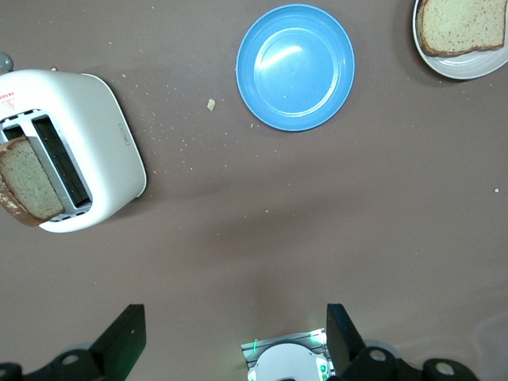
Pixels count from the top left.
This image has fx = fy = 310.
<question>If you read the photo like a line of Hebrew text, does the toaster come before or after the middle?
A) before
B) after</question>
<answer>B</answer>
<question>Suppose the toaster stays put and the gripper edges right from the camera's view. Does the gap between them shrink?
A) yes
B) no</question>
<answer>B</answer>
